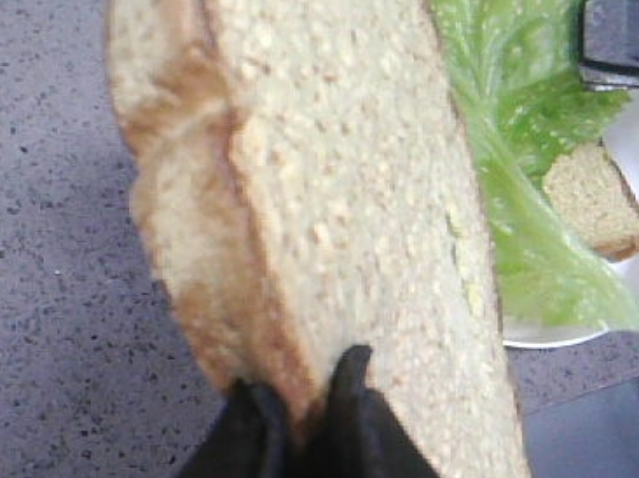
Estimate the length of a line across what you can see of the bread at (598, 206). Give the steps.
Actual size ≈ 4.8 cm
Edge pixels: (564, 155), (631, 255)
Size in pixels = √((631 − 564)² + (255 − 155)²) = 120 px
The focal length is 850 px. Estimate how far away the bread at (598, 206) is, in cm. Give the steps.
Depth = focal length × actual size ÷ size in pixels = 850 × 4.8 ÷ 120 = 34.0 cm
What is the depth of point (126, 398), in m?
0.27
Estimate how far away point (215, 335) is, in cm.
11.0
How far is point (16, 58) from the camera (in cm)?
29.3
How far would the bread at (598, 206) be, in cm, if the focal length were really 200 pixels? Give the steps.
Depth = focal length × actual size ÷ size in pixels = 200 × 4.8 ÷ 120 = 8.0 cm
